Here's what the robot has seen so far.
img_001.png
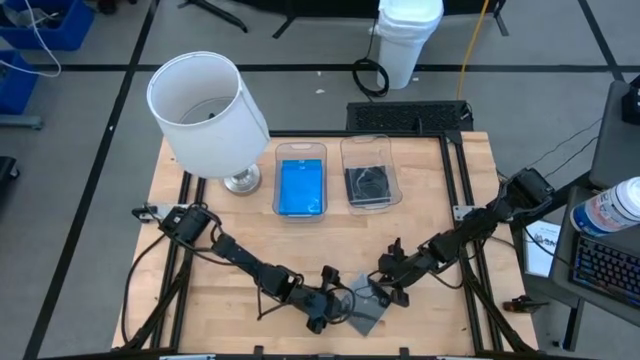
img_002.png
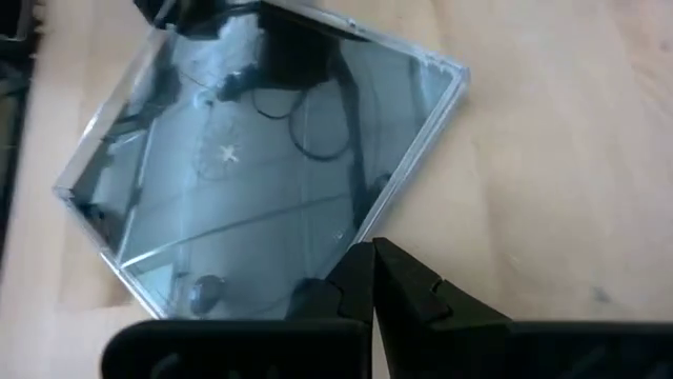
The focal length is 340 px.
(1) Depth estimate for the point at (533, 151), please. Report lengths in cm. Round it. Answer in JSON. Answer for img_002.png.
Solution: {"estimate_cm": 11}
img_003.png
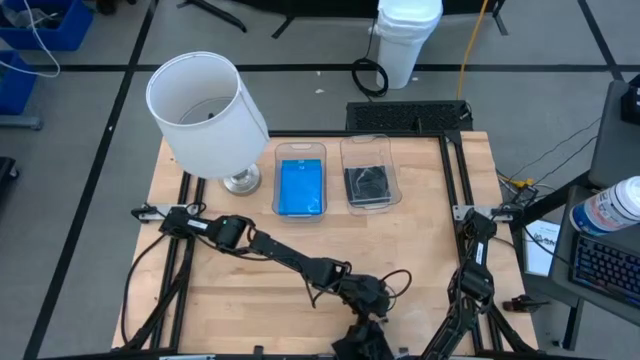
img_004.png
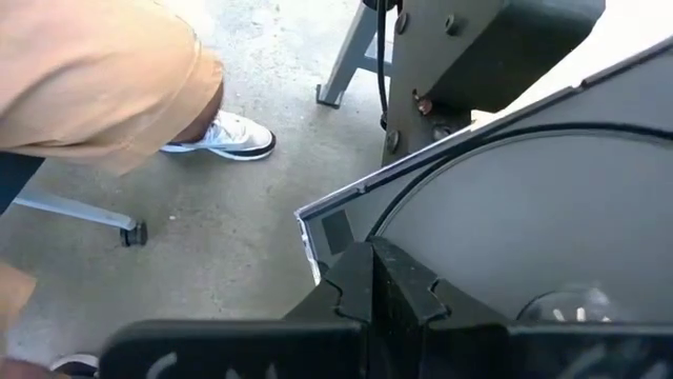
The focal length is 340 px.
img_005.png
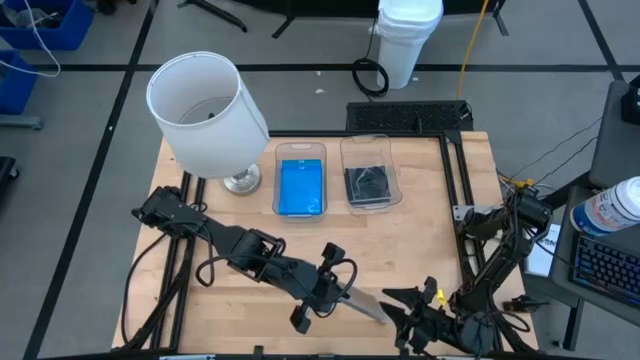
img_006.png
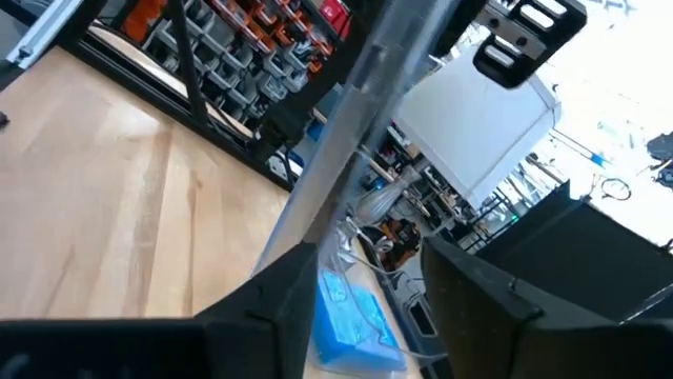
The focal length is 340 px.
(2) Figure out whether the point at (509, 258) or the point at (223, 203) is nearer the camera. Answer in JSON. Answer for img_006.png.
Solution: {"estimate": "point at (223, 203)"}
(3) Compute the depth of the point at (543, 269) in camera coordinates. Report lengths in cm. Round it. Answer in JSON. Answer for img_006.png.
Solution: {"estimate_cm": 222}
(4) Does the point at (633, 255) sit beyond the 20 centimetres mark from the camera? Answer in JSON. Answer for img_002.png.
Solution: {"estimate": false}
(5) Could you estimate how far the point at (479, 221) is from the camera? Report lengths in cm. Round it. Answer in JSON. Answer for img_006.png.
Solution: {"estimate_cm": 521}
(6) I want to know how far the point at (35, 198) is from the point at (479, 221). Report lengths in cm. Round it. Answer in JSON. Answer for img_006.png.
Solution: {"estimate_cm": 550}
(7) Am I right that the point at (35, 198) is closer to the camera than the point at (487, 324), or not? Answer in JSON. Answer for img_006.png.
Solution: {"estimate": false}
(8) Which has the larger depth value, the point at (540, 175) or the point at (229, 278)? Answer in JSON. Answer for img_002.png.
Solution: {"estimate": "point at (229, 278)"}
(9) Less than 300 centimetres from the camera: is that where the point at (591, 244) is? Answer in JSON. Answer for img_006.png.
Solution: {"estimate": true}
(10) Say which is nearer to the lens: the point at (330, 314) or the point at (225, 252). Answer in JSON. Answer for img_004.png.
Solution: {"estimate": "point at (330, 314)"}
